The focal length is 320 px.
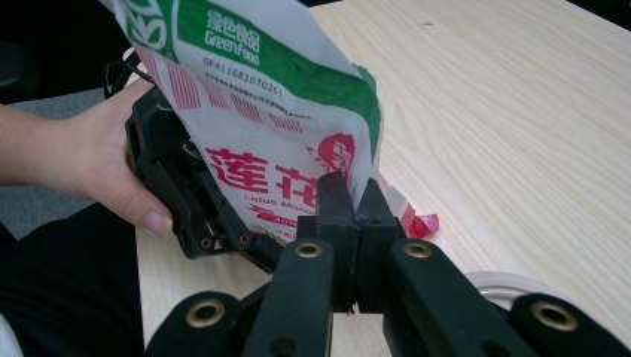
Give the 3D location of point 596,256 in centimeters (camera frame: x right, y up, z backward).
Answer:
(19.6, -5.5, -22.4)

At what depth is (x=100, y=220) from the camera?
34.1 cm

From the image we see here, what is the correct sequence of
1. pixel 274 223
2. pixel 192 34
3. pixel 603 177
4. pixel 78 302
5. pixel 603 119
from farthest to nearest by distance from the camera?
pixel 603 119, pixel 78 302, pixel 603 177, pixel 274 223, pixel 192 34

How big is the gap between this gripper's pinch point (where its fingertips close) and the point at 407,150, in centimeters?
19.3

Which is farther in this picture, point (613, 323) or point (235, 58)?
point (613, 323)

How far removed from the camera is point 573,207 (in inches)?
9.78

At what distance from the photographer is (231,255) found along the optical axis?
0.230 meters

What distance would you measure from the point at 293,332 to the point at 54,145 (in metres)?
0.205

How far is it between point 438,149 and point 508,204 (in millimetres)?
72

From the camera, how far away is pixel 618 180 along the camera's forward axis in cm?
26.3

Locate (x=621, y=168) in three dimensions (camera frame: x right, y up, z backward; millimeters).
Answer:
(258, 8, -271)

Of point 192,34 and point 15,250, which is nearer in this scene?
point 192,34

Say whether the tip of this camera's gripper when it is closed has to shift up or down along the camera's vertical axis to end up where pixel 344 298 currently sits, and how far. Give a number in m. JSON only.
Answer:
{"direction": "down", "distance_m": 0.023}

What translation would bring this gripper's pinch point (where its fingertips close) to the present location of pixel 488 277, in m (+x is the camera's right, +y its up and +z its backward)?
(0.056, -0.031, -0.008)

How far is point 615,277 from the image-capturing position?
215mm

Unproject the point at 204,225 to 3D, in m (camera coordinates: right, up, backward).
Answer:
(-0.061, -0.026, -0.180)

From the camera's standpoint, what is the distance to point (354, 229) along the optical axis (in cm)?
7.9

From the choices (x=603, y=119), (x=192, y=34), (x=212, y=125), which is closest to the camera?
(x=192, y=34)

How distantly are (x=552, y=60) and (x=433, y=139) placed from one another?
0.684ft

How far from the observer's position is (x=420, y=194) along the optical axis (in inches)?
10.18

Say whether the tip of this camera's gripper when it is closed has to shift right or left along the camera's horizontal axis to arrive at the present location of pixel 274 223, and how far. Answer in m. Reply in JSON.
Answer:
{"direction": "left", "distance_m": 0.029}

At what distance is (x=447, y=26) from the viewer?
422 mm

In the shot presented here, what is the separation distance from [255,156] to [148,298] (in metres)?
0.149

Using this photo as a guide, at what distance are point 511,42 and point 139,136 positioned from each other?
16.93 inches

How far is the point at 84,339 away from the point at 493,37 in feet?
1.762

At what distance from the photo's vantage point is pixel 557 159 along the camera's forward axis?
0.278 meters

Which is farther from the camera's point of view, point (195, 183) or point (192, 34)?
point (195, 183)
